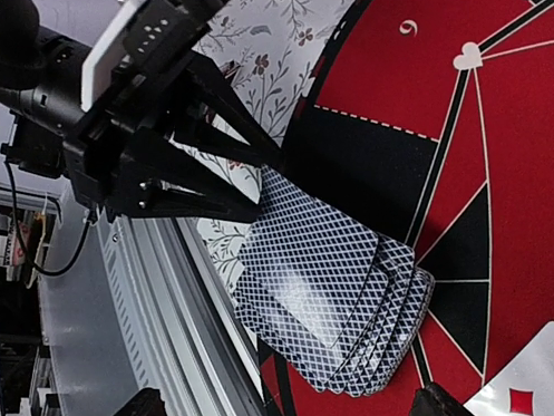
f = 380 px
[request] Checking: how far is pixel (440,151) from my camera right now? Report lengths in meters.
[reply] Approximately 0.165 m.
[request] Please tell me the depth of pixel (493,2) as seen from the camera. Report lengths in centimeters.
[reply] I'd say 15.1 cm.
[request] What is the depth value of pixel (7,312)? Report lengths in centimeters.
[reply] Looks like 291.9 cm.
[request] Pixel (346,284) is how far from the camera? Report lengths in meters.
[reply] Estimated at 0.162 m.
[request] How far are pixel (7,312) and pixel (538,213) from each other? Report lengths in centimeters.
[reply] About 400.3 cm.
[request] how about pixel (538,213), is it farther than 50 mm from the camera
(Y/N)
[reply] Y
